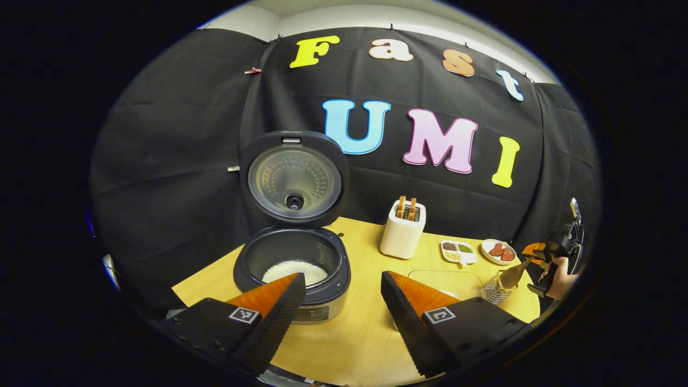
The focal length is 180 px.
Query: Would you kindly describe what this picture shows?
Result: A fisheye view past two gripper jaws shows a wooden table with an open rice cooker holding something white, a white toaster with bread, and small dishes of food, in front of a black cloth with colourful letters reading "Fast UMI", while another gripper device is partly visible at the right.
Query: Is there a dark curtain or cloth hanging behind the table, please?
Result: Yes, a black cloth hangs behind the table.
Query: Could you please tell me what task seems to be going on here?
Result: Preparing food in a kitchen-like setup
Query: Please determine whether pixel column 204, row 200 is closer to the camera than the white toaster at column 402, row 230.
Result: No
